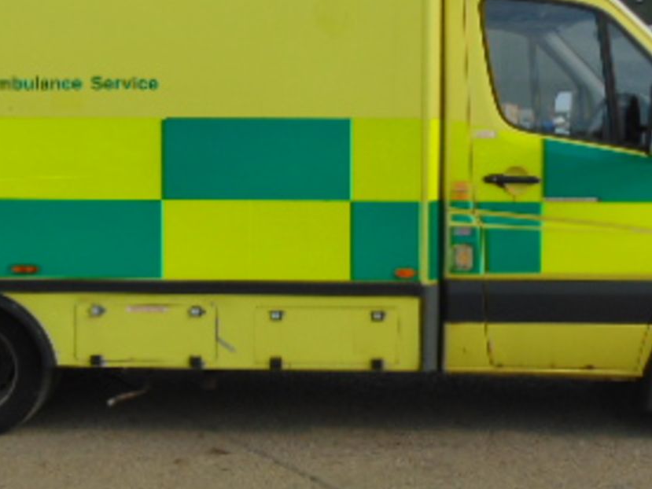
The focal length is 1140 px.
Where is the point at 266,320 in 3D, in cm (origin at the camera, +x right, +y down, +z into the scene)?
(-28, 35, 527)

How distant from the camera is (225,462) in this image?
5.19 meters

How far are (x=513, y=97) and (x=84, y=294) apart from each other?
2.17m

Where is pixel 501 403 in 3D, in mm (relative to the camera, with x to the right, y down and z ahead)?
(928, 841, 6201)

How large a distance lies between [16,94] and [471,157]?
2.09 meters

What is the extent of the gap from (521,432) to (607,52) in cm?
188

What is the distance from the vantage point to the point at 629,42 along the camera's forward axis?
5.35m

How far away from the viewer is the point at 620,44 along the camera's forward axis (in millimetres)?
5346

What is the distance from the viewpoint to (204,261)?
523 cm

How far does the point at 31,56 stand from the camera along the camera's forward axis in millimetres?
5079

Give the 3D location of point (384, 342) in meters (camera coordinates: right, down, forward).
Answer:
(0.26, 0.44, 5.29)

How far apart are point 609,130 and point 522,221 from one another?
1.90ft

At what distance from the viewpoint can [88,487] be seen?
483 cm

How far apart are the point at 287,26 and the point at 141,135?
823 mm

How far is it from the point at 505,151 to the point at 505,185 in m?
0.15

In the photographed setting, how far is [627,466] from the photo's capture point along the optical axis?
205 inches

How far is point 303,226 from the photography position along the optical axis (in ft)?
17.1

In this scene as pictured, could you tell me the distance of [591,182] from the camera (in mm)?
5255
